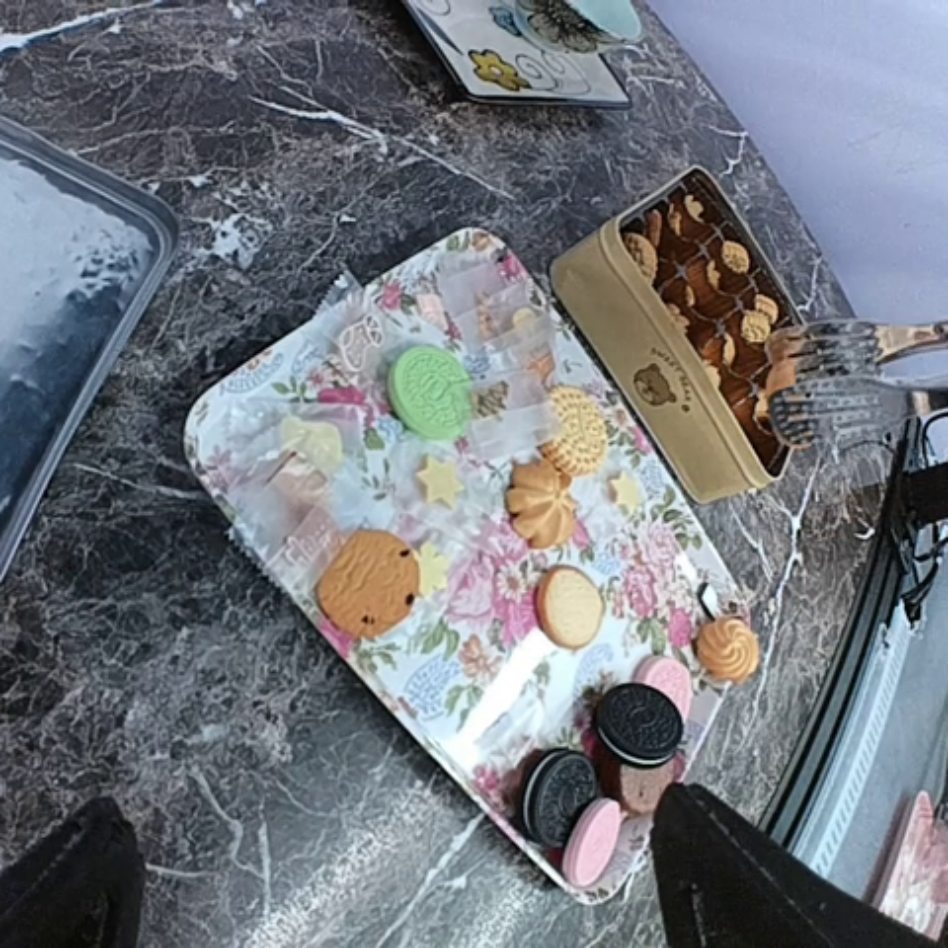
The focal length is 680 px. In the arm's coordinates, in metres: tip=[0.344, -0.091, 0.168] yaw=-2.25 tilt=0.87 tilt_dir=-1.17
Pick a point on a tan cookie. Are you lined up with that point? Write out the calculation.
Tan cookie: pixel (368, 591)
Where the gripper would land if lowered straight down: (183, 752)
Offset right in the picture ≈ 0.068 m
Offset up in the picture ≈ 0.062 m
Picture right, in the arm's axes = (cos(yaw), sin(yaw)) = (cos(-2.25), sin(-2.25)) = (-0.628, -0.778)
Picture up, in the arm's axes = (-sin(yaw), cos(yaw)) = (0.778, -0.628)
Move = offset right * picture right + offset up * picture up = 0.068 * (-0.628, -0.778) + 0.062 * (0.778, -0.628) = (0.006, -0.092) m
Goal = tip + move = (0.344, -0.091) + (0.006, -0.092) = (0.350, -0.183) m
Length of the move = sqrt(0.006^2 + (-0.092)^2) = 0.092 m
Lined up (within 0.02 m)? 0.092 >= 0.02, so no
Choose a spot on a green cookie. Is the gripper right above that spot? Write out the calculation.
Green cookie: pixel (429, 384)
Where the gripper would land if lowered straight down: (183, 752)
Offset right in the picture ≈ 0.096 m
Offset up in the picture ≈ 0.156 m
Picture right, in the arm's axes = (cos(yaw), sin(yaw)) = (cos(-2.25), sin(-2.25)) = (-0.628, -0.778)
Picture up, in the arm's axes = (-sin(yaw), cos(yaw)) = (0.778, -0.628)
Move = offset right * picture right + offset up * picture up = 0.096 * (-0.628, -0.778) + 0.156 * (0.778, -0.628) = (0.061, -0.173) m
Goal = tip + move = (0.344, -0.091) + (0.061, -0.173) = (0.405, -0.264) m
Length of the move = sqrt(0.061^2 + (-0.173)^2) = 0.183 m
Lined up (within 0.02 m)? 0.183 >= 0.02, so no
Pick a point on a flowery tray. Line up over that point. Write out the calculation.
Flowery tray: pixel (486, 692)
Where the gripper would land if lowered straight down: (183, 752)
Offset right in the picture ≈ 0.130 m
Offset up in the picture ≈ 0.022 m
Picture right, in the arm's axes = (cos(yaw), sin(yaw)) = (cos(-2.25), sin(-2.25)) = (-0.628, -0.778)
Picture up, in the arm's axes = (-sin(yaw), cos(yaw)) = (0.778, -0.628)
Move = offset right * picture right + offset up * picture up = 0.130 * (-0.628, -0.778) + 0.022 * (0.778, -0.628) = (-0.065, -0.115) m
Goal = tip + move = (0.344, -0.091) + (-0.065, -0.115) = (0.279, -0.206) m
Length of the move = sqrt((-0.065)^2 + (-0.115)^2) = 0.132 m
Lined up already (within 0.02 m)? 0.132 >= 0.02, so no
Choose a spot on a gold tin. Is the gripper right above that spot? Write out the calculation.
Gold tin: pixel (619, 311)
Where the gripper would land if lowered straight down: (183, 752)
Offset right in the picture ≈ 0.212 m
Offset up in the picture ≈ 0.221 m
Picture right, in the arm's axes = (cos(yaw), sin(yaw)) = (cos(-2.25), sin(-2.25)) = (-0.628, -0.778)
Picture up, in the arm's axes = (-sin(yaw), cos(yaw)) = (0.778, -0.628)
Move = offset right * picture right + offset up * picture up = 0.212 * (-0.628, -0.778) + 0.221 * (0.778, -0.628) = (0.039, -0.304) m
Goal = tip + move = (0.344, -0.091) + (0.039, -0.304) = (0.383, -0.395) m
Length of the move = sqrt(0.039^2 + (-0.304)^2) = 0.306 m
Lined up (within 0.02 m)? 0.306 >= 0.02, so no
